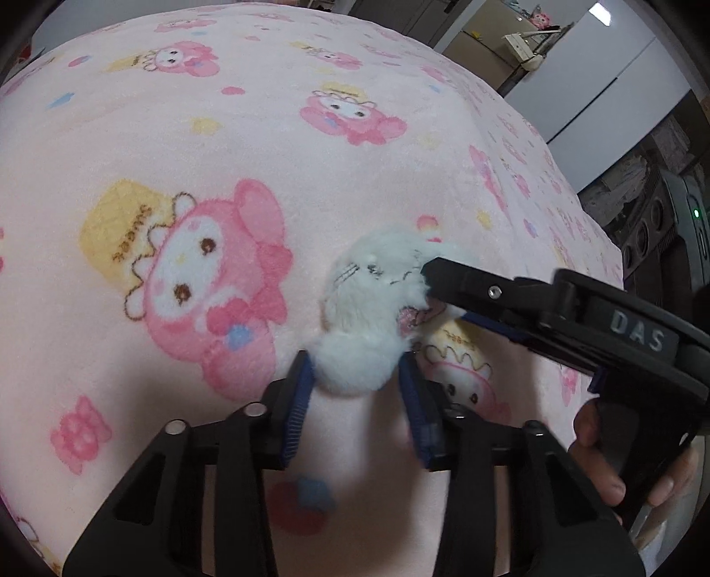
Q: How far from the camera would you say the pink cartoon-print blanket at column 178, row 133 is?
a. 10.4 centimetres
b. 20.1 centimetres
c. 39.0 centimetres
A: a
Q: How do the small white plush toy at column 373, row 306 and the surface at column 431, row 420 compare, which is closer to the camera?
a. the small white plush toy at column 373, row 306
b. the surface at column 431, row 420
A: b
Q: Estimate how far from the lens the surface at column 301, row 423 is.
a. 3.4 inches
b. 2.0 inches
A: a
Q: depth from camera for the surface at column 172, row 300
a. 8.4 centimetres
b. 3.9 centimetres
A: a
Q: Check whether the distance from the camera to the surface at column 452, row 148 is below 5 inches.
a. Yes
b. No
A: b
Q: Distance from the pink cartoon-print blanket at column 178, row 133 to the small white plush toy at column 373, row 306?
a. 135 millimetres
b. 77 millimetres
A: a
